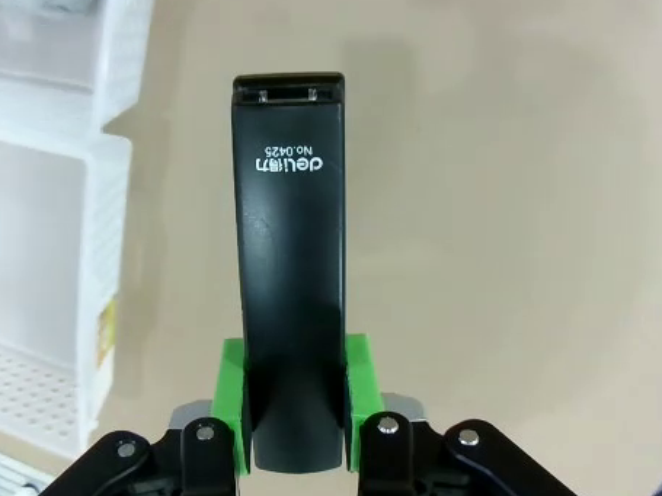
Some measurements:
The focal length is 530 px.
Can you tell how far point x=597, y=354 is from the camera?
34.3 centimetres
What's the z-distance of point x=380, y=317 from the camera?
33.6 centimetres
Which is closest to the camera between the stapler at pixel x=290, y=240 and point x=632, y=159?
the stapler at pixel x=290, y=240
